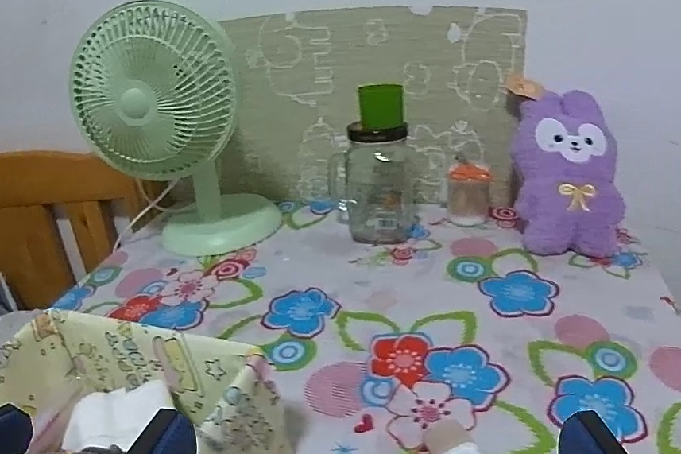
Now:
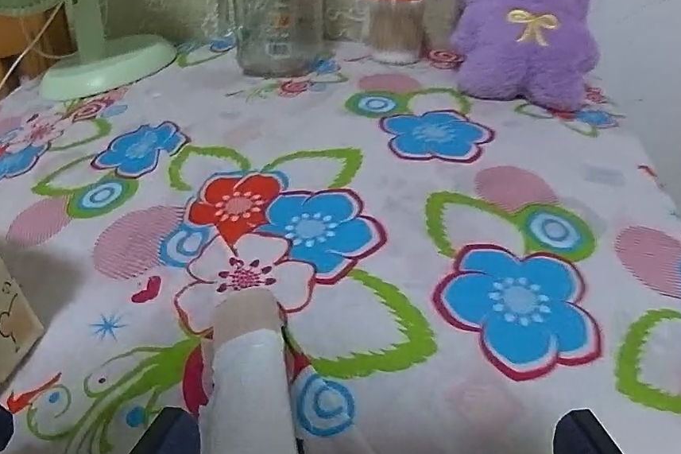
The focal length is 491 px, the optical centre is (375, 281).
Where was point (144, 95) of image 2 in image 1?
[275, 258]
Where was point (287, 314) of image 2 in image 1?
[467, 432]
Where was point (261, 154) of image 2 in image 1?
[403, 319]
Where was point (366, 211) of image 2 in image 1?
[492, 360]
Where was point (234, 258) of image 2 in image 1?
[417, 399]
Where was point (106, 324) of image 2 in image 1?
[342, 448]
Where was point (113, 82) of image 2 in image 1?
[237, 242]
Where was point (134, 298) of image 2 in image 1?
[356, 430]
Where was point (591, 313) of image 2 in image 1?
[639, 410]
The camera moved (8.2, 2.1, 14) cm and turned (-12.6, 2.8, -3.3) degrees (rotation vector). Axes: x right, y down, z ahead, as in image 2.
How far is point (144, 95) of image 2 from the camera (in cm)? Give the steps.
Same point in image 1: (275, 258)
Lens distortion: too large to triangulate
Depth by eye: about 41.2 cm
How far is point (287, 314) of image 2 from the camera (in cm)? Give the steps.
Same point in image 1: (467, 432)
Lens distortion: too large to triangulate
Depth by eye: about 21.3 cm
